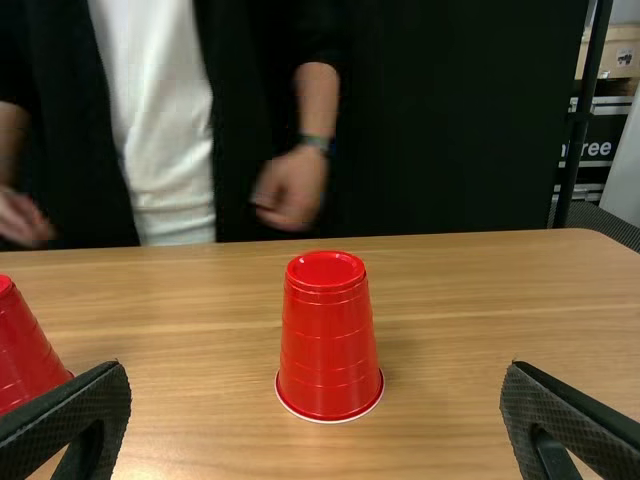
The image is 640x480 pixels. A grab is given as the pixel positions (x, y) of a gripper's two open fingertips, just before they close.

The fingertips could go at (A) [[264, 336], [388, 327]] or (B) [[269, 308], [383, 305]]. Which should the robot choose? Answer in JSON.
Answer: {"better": "B", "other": "slips"}

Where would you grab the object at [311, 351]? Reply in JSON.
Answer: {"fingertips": [[269, 310], [383, 306]]}

